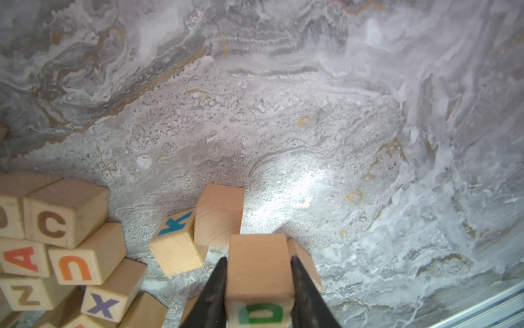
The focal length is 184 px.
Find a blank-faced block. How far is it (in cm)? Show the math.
Pixel: (219, 215)
Edge pixels: (195, 213), (242, 218)
Size in the image = sqrt((242 - 195)**2 + (218 - 213)**2) = 47 px
Real size ~ 3.0 cm
Distance from the camera = focal length * real size / size in the image = 184 * 3.0 / 47 = 11.7 cm
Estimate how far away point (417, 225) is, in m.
0.16
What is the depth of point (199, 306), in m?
0.06
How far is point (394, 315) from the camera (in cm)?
19.5
